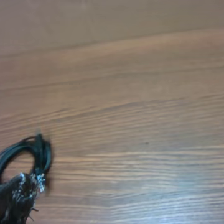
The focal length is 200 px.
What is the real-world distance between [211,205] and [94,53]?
1.567ft

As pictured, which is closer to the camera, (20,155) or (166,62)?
(20,155)

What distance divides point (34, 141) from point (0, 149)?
81mm

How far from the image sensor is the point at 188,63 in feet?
1.552

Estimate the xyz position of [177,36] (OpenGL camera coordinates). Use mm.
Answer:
(187, 215, -552)

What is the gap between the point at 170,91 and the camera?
43.3cm

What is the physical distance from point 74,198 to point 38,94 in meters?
0.297

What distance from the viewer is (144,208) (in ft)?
0.991

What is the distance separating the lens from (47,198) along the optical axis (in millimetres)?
354

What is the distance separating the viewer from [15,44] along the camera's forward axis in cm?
66.8

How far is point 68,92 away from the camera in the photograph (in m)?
0.513

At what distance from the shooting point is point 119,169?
1.153ft

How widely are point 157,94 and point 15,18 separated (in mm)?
464

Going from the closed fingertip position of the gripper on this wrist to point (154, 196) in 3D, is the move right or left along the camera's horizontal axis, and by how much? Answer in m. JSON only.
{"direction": "right", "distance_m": 0.055}

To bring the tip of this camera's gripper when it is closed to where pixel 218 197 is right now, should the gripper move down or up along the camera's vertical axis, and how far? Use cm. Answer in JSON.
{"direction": "down", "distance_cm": 9.2}

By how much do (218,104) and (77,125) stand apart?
0.292 m

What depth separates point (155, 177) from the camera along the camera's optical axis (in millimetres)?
325

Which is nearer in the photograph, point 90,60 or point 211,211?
point 211,211

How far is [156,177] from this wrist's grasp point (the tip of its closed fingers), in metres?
0.249

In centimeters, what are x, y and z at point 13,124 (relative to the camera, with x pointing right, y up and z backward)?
(-22.1, -2.7, -48.8)

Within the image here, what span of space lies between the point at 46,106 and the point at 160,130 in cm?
27.7

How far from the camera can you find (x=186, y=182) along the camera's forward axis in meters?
0.307

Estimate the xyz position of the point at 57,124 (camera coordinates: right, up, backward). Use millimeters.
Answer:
(-115, -26, -454)

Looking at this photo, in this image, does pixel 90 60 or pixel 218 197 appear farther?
pixel 90 60

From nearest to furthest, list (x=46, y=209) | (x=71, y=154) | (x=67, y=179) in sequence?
(x=46, y=209)
(x=67, y=179)
(x=71, y=154)

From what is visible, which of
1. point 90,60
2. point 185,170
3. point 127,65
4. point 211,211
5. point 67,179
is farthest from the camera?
point 90,60

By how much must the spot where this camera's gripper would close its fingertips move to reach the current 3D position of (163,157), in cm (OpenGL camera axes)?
(7.9, -4.5, -24.8)
